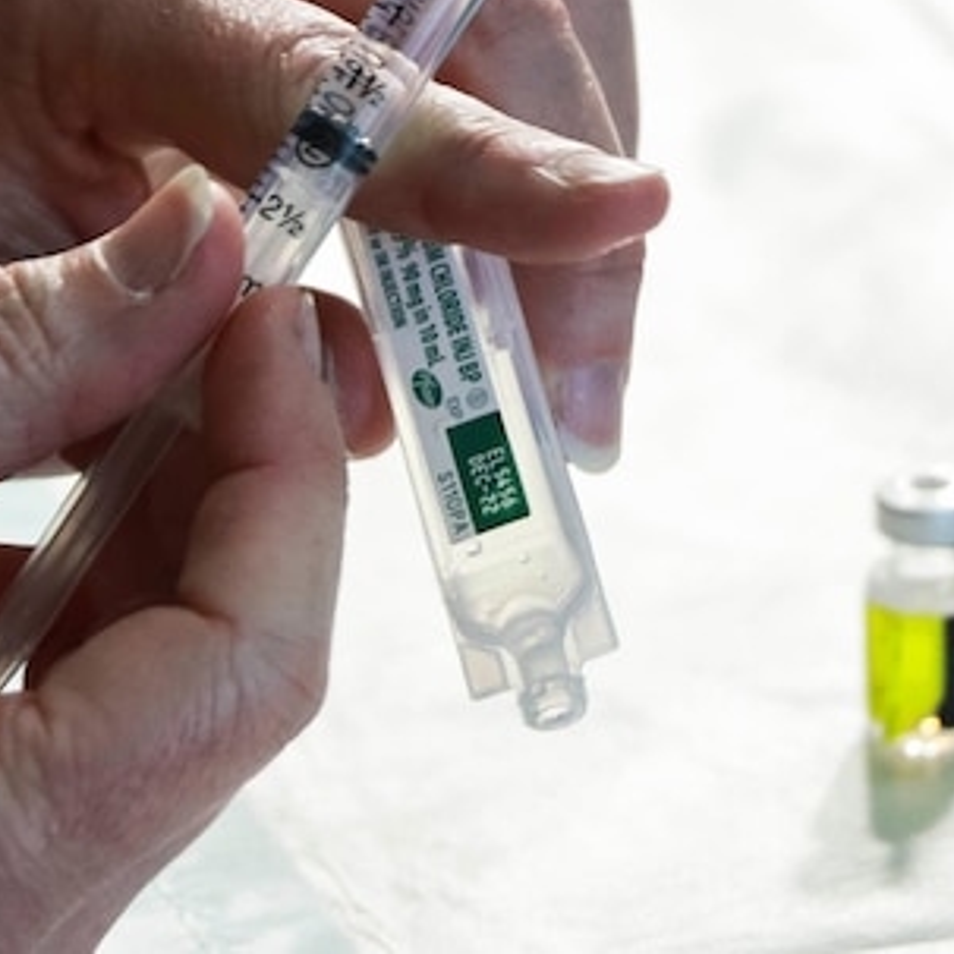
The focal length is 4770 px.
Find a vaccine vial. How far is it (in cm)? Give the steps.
Pixel: (927, 621)
Edges: (924, 763), (930, 473)
Size in the image = sqrt((930 - 924)^2 + (763 - 473)^2) = 290 px
Physical size ≈ 3.3 cm
Distance = focal length * physical size / size in the image = 4770 * 3.3 / 290 = 54.3 cm
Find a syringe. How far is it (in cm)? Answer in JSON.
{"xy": [325, 168], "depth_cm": 49.1}
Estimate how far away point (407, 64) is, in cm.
49.4
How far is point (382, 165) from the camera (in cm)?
49.8
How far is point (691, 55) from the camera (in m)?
0.702
